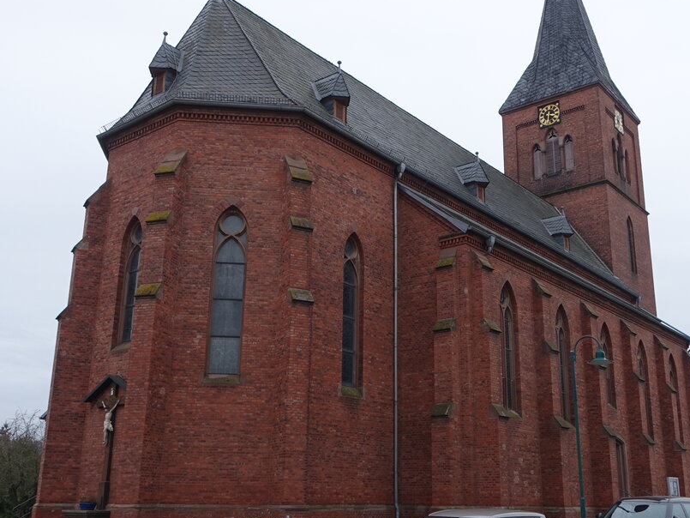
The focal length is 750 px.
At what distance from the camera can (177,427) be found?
57.4ft

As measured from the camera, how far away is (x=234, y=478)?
17.3 metres

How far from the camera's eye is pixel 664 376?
107 feet

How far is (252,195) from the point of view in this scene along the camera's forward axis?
19320mm

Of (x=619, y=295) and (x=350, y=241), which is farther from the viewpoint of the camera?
(x=619, y=295)

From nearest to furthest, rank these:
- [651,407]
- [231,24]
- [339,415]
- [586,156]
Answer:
[339,415]
[231,24]
[651,407]
[586,156]

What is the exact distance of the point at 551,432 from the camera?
2228 centimetres

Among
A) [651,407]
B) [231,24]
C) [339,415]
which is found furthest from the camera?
[651,407]

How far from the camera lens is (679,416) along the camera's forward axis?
1351 inches

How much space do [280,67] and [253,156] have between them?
4347 millimetres

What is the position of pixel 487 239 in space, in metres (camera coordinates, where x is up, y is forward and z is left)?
(0.56, 21.58, -4.14)

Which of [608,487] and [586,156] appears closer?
[608,487]

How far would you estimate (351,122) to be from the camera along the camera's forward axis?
23.7 m

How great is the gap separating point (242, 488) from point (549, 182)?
28.0 metres

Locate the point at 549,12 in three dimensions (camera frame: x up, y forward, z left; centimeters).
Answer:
(1441, 4331, -1193)

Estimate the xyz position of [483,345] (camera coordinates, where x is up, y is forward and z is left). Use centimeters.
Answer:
(-231, 1990, -373)

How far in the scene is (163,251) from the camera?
59.8 feet

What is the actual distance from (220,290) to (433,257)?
6.37 m

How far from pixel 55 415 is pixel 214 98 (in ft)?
30.2

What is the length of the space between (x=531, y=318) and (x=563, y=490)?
17.7 ft

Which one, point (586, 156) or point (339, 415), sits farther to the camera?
point (586, 156)

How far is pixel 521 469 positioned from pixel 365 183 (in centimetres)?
923

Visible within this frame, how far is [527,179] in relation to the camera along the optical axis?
40852mm
